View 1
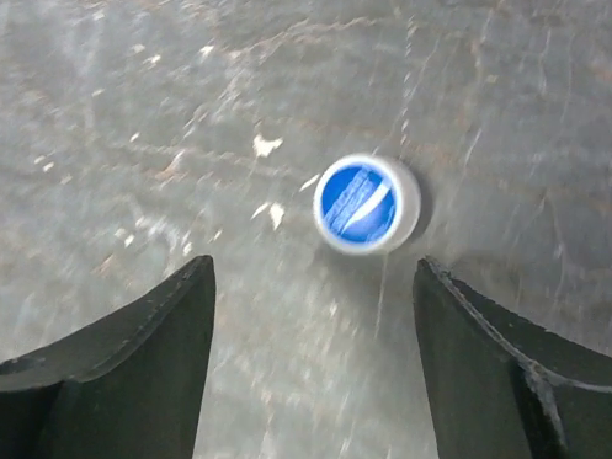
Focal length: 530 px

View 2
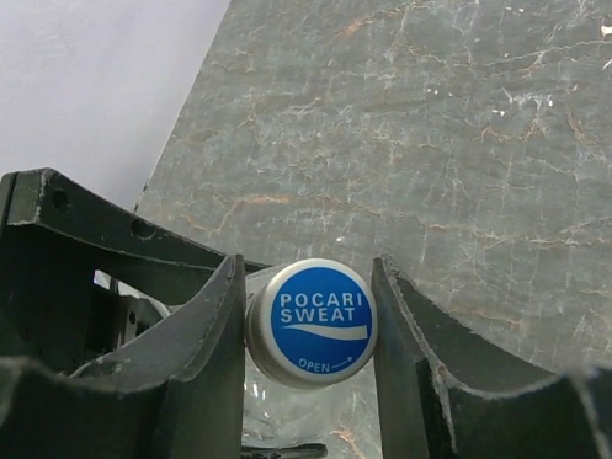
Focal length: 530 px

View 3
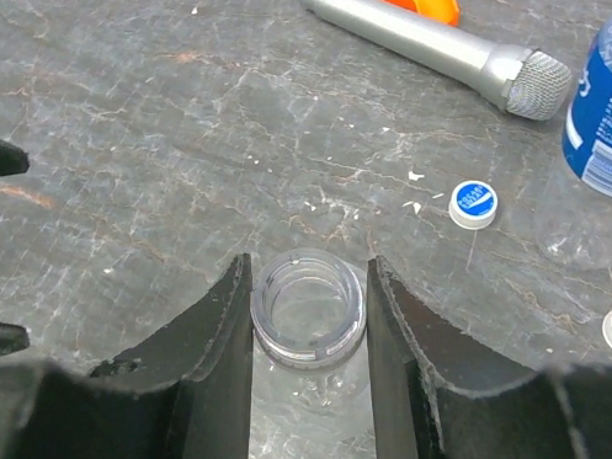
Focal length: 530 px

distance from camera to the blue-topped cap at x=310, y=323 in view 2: 12 cm
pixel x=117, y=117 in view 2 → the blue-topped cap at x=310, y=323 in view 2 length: 68 cm
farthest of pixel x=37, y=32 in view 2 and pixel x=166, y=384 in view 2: pixel x=37, y=32 in view 2
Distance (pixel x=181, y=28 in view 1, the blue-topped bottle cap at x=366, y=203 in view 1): 11 cm
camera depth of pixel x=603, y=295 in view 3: 32 cm
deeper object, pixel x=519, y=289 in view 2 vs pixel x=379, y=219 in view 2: pixel x=379, y=219 in view 2
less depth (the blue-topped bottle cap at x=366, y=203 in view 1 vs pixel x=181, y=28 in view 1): the blue-topped bottle cap at x=366, y=203 in view 1
